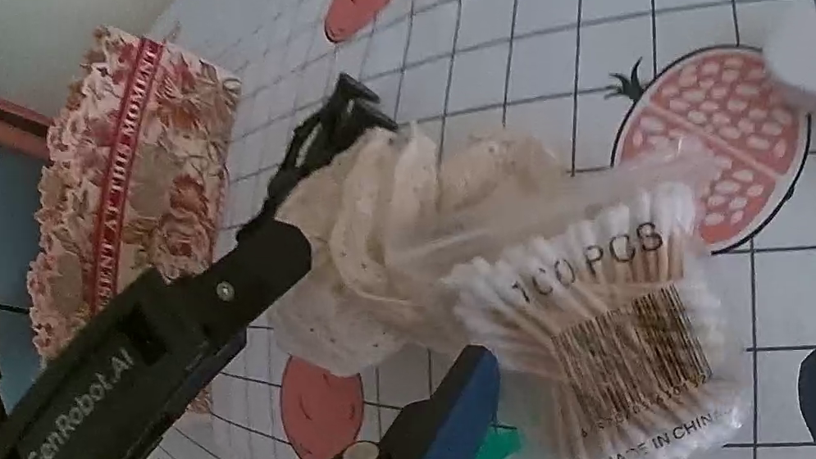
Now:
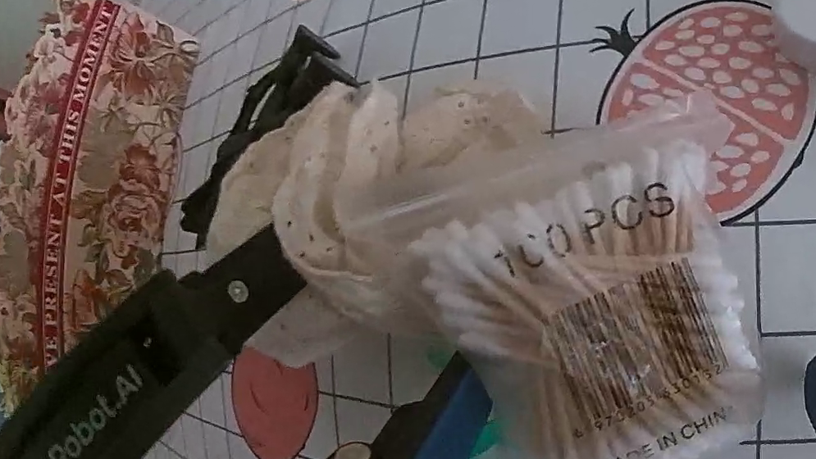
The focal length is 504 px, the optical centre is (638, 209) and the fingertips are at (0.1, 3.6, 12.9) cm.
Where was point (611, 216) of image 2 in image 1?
[609, 251]
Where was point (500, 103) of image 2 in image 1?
[525, 149]
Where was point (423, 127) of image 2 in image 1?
[458, 171]
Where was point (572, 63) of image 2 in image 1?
[589, 109]
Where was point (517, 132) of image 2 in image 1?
[540, 174]
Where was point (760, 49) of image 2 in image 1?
[755, 92]
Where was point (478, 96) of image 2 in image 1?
[505, 142]
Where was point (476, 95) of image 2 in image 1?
[504, 142]
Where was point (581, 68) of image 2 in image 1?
[597, 113]
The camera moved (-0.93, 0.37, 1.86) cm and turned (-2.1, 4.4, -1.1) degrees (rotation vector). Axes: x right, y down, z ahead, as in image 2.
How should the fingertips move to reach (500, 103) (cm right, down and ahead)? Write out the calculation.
In image 1: (525, 149)
Lens distortion: too large to triangulate
Estimated depth ≈ 14.1 cm
Right of the camera ≈ -4.0 cm
Down from the camera ≈ -3.1 cm
From the fingertips = (right, down, depth) - fingertips = (-4.0, -3.1, 14.1) - (0.1, 3.6, 12.9) = (-4.1, -6.7, 1.2) cm
Between the fingers? no
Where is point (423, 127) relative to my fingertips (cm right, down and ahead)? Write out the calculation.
In image 1: (458, 171)
Lens distortion: too large to triangulate
Estimated depth ≈ 13.6 cm
Right of the camera ≈ -6.3 cm
Down from the camera ≈ -2.4 cm
From the fingertips = (right, down, depth) - fingertips = (-6.3, -2.4, 13.6) - (0.1, 3.6, 12.9) = (-6.4, -6.0, 0.7) cm
Between the fingers? no
